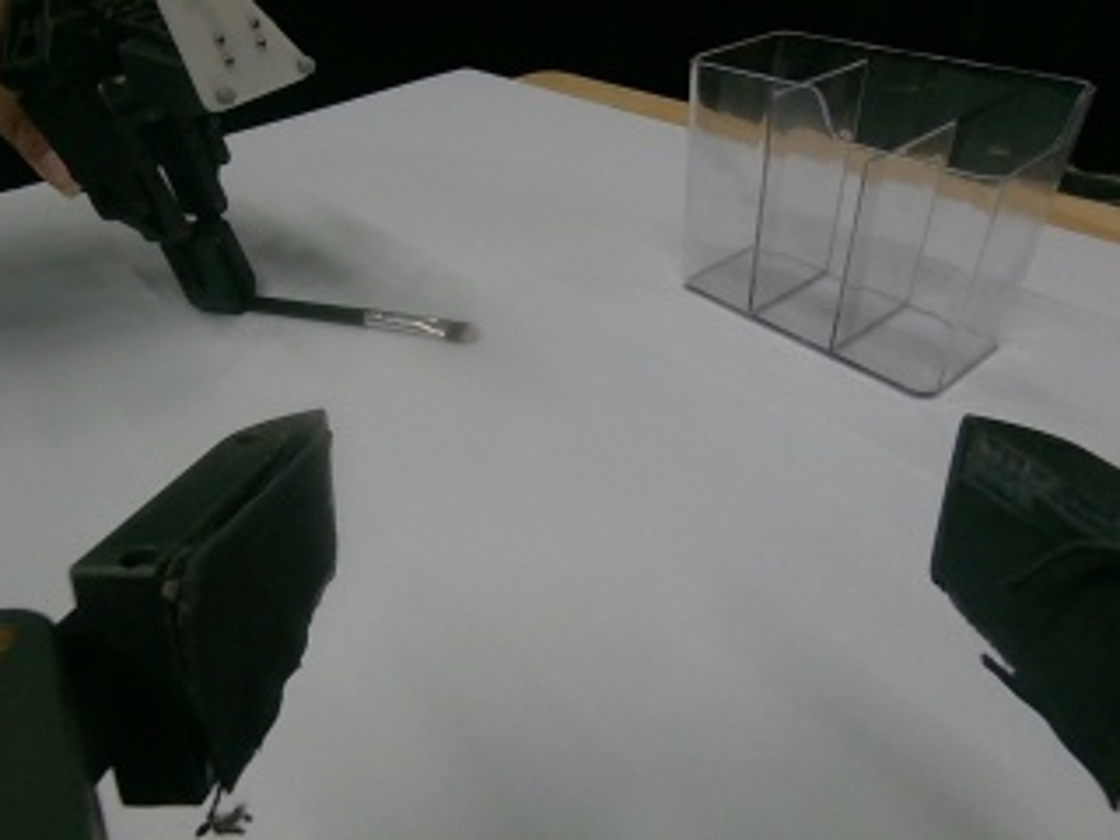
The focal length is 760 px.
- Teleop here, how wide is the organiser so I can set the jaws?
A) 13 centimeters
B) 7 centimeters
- A)
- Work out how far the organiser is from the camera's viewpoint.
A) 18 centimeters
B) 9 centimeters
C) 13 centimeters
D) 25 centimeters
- D)
